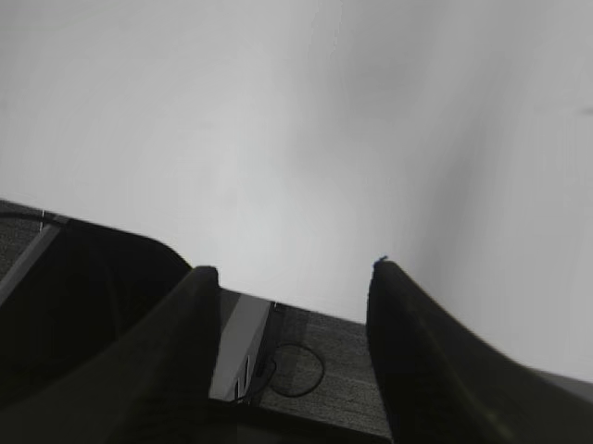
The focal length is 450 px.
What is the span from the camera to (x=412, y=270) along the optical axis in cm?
32.6

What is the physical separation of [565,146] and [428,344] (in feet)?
0.865

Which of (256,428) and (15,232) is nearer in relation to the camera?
(256,428)

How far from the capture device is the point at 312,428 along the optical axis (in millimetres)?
341

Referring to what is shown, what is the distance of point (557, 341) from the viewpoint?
33.6 centimetres

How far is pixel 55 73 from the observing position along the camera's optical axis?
0.981ft

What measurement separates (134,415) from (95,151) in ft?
0.942

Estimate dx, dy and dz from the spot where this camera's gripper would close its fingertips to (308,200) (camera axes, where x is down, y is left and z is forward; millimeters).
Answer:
(-29, -8, 194)

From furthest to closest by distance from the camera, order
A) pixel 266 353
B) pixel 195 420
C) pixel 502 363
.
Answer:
pixel 266 353, pixel 195 420, pixel 502 363

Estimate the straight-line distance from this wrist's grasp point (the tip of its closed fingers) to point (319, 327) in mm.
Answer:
1340

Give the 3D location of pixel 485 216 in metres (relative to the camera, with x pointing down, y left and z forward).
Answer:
(0.008, -0.126, 0.310)

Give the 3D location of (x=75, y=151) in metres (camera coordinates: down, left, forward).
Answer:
(-0.037, 0.154, 0.315)

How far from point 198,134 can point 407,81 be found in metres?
0.140

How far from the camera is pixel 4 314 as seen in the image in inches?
26.62

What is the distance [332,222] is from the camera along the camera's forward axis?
0.319 m

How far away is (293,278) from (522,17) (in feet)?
0.734

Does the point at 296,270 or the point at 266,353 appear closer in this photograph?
the point at 296,270

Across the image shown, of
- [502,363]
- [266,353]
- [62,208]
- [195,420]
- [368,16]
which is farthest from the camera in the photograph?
[266,353]

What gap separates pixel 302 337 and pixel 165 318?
1.390 m

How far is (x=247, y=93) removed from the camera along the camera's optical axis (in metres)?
0.294

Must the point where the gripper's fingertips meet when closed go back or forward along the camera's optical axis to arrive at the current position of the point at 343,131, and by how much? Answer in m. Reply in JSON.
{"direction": "forward", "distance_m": 0.177}

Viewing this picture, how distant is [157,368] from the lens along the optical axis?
7.3 centimetres

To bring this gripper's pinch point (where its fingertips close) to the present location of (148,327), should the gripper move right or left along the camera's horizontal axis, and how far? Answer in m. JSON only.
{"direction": "left", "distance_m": 0.027}

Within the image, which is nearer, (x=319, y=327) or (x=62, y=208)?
(x=62, y=208)

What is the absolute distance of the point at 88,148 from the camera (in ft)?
1.030

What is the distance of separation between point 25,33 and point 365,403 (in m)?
1.467

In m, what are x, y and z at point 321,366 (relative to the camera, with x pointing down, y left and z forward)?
(0.515, -0.074, 1.451)
